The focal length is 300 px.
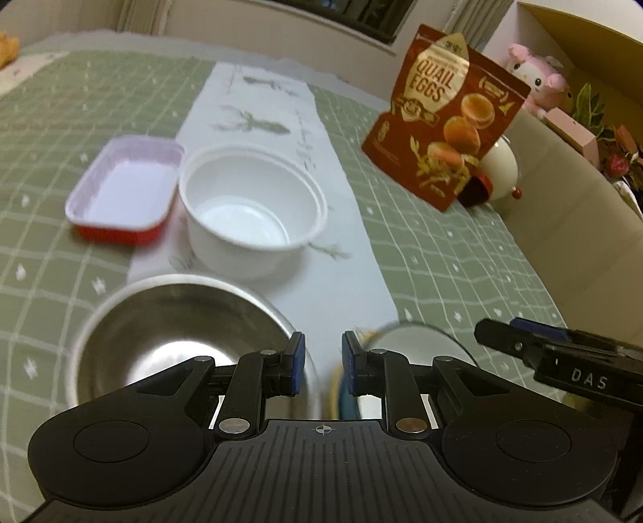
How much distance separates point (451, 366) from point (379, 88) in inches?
89.88

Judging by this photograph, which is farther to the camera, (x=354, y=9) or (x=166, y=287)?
(x=354, y=9)

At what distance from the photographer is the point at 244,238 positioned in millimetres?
330

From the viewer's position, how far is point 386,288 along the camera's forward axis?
1.232ft

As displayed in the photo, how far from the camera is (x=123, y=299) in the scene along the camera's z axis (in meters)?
0.180

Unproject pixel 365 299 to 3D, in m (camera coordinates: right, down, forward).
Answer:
(0.051, 0.039, 0.347)

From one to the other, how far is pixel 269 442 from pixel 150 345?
0.656 feet

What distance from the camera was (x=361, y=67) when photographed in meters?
1.782

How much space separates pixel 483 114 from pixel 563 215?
0.359 metres

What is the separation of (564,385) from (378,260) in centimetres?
29.9

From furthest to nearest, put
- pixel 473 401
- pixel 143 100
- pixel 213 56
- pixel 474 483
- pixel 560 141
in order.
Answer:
pixel 213 56 > pixel 560 141 > pixel 143 100 > pixel 473 401 > pixel 474 483

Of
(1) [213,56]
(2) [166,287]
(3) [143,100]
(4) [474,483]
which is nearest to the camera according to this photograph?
(4) [474,483]

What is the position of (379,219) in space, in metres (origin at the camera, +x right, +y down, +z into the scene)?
(0.094, -0.076, 0.480)

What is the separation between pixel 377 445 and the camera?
54 mm

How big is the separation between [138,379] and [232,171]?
0.770 feet

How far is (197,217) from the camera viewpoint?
0.755 feet

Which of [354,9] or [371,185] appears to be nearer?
[371,185]

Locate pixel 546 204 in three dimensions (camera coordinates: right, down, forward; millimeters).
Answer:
(615, -168, 642)

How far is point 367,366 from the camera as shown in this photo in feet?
0.354

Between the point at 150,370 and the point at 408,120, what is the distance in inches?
24.53

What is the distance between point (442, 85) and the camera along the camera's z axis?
0.510m

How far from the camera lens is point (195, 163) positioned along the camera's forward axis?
270mm

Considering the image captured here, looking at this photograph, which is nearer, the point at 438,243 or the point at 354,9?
the point at 438,243
